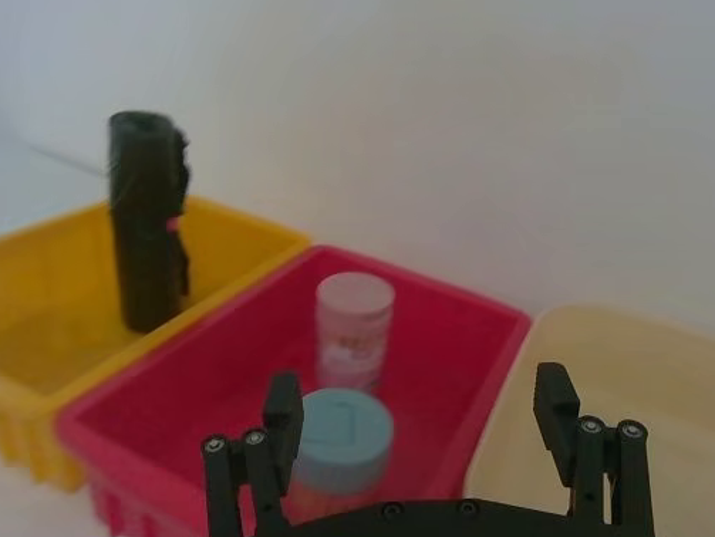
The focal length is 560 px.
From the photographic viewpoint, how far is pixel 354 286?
369 millimetres

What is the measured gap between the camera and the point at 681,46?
0.351 metres

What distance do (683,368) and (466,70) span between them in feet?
0.893

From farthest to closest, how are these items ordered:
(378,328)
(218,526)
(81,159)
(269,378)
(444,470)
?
(81,159)
(269,378)
(378,328)
(444,470)
(218,526)

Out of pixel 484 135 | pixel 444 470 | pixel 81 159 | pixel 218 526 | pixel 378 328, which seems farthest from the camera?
pixel 81 159

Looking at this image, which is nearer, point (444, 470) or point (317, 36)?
point (444, 470)

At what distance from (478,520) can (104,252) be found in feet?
1.422

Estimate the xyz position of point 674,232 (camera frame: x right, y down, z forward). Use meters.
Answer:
(0.239, -0.027, 0.404)

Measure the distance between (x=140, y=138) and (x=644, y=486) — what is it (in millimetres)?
337

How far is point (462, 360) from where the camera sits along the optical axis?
1.343 ft

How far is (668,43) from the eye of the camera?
35.4 centimetres

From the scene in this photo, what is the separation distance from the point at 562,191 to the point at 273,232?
0.765 feet

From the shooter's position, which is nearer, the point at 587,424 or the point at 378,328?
the point at 587,424

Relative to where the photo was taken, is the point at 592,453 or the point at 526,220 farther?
the point at 526,220

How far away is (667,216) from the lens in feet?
1.316

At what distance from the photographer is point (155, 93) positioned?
0.595 m

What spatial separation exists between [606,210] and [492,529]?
36.8cm

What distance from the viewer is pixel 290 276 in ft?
1.340

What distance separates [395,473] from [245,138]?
363 mm

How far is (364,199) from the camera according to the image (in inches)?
20.53

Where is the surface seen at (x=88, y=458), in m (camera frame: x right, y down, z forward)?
(-0.117, 0.083, 0.253)

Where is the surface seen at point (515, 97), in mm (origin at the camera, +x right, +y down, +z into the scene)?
(121, -131, 418)

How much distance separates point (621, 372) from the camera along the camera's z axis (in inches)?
15.59
